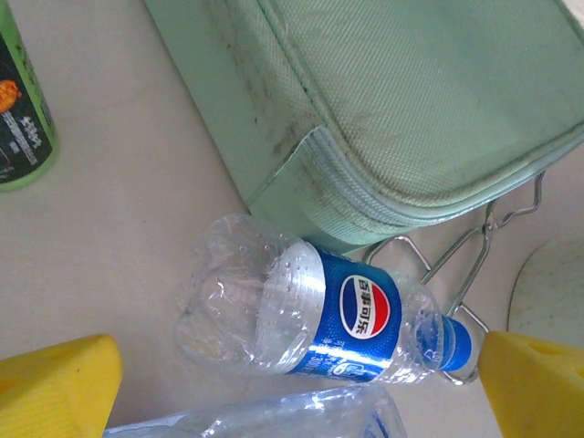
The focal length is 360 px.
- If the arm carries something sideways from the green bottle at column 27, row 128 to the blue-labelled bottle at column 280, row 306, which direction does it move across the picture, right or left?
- right
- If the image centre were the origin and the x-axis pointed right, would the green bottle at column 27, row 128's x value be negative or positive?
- negative
